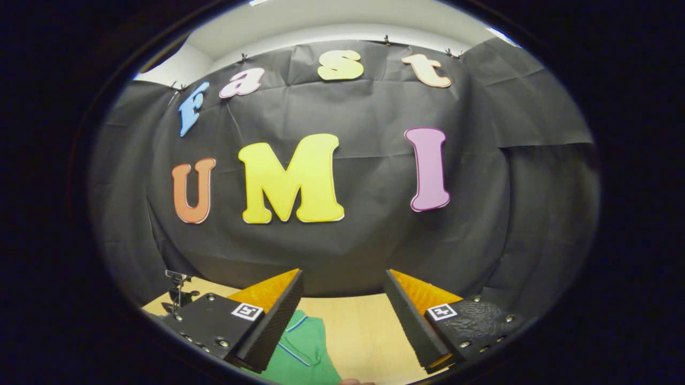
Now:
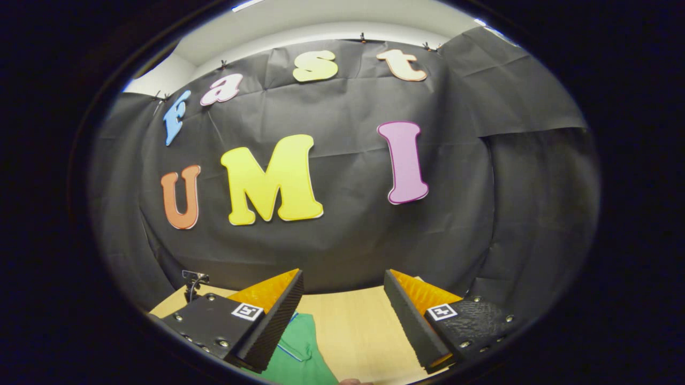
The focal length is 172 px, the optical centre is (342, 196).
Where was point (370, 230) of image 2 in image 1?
[389, 236]
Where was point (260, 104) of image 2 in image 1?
[283, 100]
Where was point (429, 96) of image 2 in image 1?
[454, 103]
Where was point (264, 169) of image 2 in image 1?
[285, 167]
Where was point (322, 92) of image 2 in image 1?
[347, 92]
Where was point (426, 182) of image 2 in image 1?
[448, 191]
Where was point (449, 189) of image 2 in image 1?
[468, 198]
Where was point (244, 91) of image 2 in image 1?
[266, 86]
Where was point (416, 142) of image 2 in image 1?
[441, 150]
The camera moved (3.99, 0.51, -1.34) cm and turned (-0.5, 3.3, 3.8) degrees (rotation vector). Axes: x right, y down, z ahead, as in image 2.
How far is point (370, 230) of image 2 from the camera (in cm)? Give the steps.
Match in image 1: (389, 236)
Lens distortion: too large to triangulate
Estimated depth ≈ 54.5 cm
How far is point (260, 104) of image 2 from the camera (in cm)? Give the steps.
Match in image 1: (283, 100)
Lens distortion: too large to triangulate
Estimated depth ≈ 54.8 cm
